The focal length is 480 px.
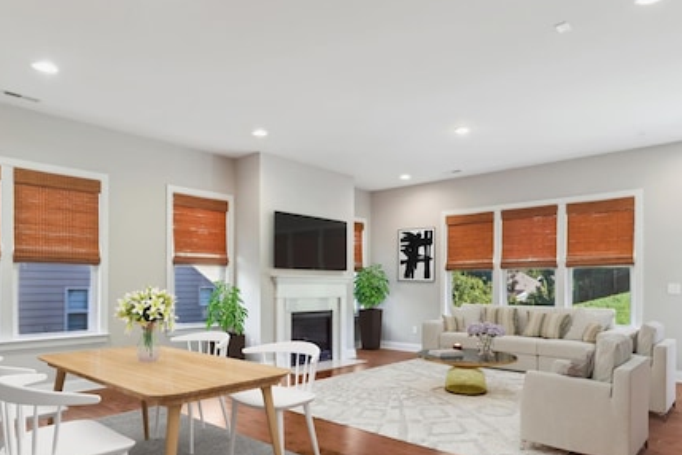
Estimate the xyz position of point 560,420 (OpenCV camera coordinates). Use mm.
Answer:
(1465, 1298, 3159)

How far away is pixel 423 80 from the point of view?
13.4 feet

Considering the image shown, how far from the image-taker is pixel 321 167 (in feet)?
23.3

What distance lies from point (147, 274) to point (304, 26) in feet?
11.6

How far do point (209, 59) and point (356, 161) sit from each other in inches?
132

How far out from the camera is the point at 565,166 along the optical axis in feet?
22.5

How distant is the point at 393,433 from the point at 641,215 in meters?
4.52

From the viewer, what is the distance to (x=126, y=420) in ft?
12.6

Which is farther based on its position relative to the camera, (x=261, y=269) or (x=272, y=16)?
(x=261, y=269)

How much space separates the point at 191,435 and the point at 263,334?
9.22 feet

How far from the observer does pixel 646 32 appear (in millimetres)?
3325

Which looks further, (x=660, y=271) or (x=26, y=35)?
(x=660, y=271)

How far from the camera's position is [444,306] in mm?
7890

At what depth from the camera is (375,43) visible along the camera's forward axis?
346 centimetres

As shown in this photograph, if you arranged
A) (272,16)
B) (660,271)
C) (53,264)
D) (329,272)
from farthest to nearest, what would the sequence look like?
(329,272)
(660,271)
(53,264)
(272,16)

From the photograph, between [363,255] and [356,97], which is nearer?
[356,97]

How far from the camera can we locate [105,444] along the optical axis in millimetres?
2002

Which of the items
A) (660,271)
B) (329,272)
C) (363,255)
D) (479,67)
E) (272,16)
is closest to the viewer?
(272,16)

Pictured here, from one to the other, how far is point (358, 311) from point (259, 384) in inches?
241

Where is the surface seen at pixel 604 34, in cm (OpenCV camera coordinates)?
(173, -125, 335)

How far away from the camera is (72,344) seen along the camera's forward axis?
4786mm

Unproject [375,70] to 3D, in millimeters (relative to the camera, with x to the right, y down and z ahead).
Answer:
(267, -1206, 3903)

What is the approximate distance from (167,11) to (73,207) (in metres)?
2.82
